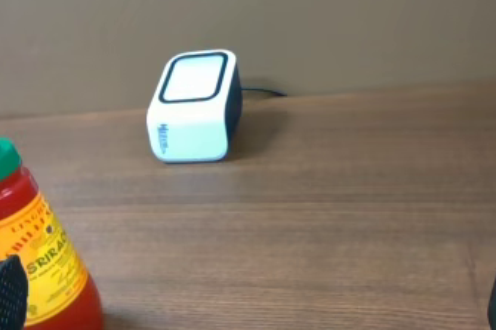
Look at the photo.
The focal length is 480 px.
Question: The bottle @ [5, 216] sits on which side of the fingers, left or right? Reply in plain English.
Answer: In the photo, the bottle @ [5, 216] is found to the left of the gripper.

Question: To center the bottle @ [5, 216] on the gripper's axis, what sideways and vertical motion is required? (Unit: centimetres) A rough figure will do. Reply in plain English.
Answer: The in-plane displacement from the gripper axis to the bottle @ [5, 216] amounts to 14cm left and 9cm down.

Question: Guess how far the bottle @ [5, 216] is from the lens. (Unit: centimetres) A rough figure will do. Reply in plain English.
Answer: The distance between the lens and the bottle @ [5, 216] is 26cm.

